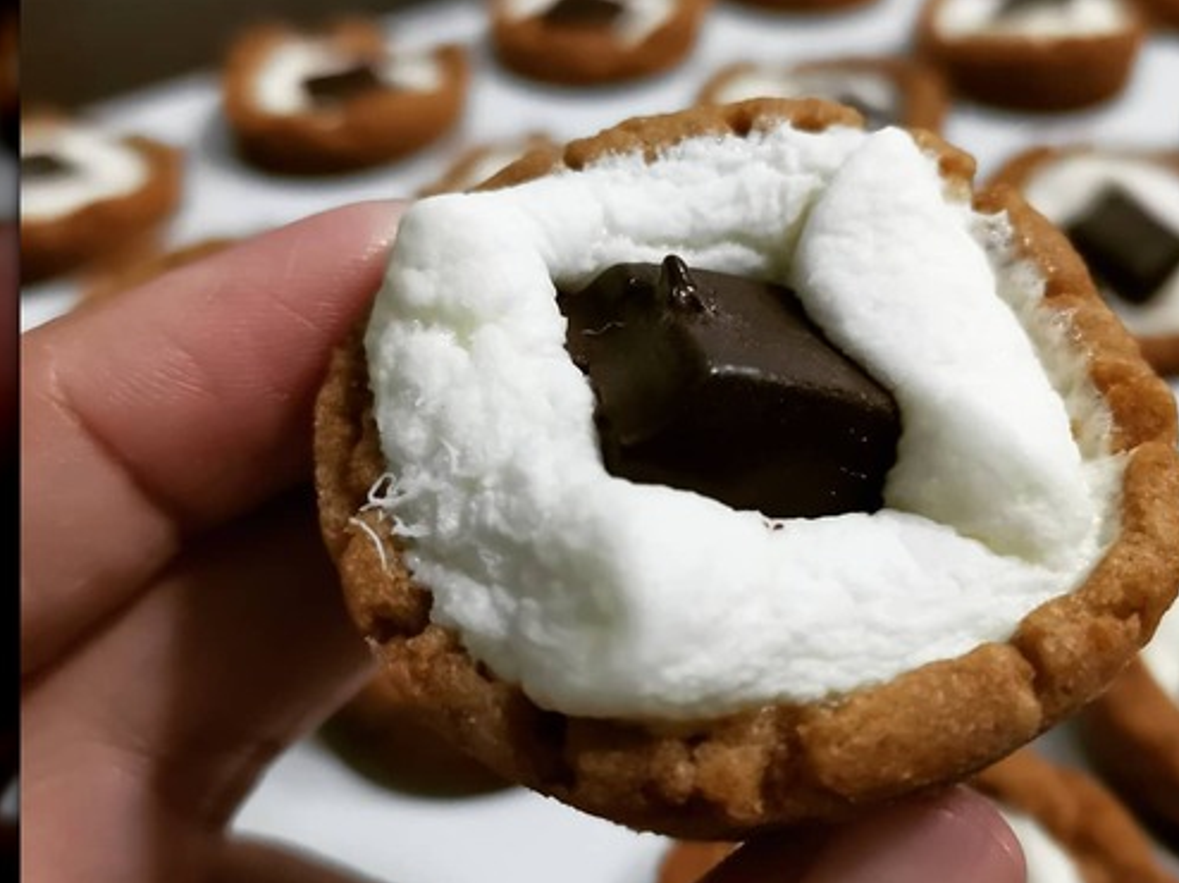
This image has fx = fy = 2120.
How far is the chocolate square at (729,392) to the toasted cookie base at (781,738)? ~1.9 centimetres
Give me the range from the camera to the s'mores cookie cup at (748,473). ~11.7 centimetres
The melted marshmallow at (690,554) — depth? ~11.2 centimetres
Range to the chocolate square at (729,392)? ~11.4 centimetres
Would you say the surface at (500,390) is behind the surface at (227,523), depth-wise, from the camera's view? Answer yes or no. no
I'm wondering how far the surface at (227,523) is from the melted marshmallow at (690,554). ~6.3 centimetres
